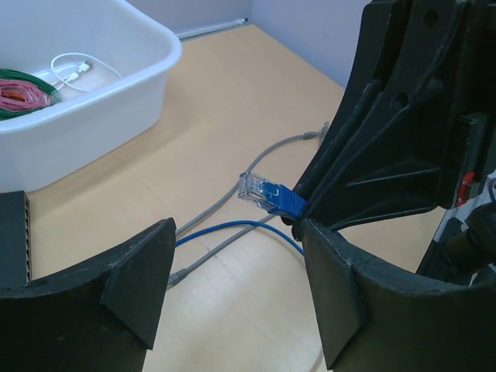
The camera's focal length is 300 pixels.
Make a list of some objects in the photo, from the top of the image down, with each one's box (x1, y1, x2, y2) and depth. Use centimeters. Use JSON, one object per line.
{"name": "white plastic bin", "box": [0, 0, 181, 191], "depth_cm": 35.6}
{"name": "white usb cable", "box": [50, 53, 122, 92], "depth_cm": 57.0}
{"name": "green cable", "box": [0, 69, 61, 120], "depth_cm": 50.2}
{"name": "pink cable", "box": [0, 78, 53, 112], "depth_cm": 47.8}
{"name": "black box", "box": [0, 191, 31, 289], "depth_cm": 34.6}

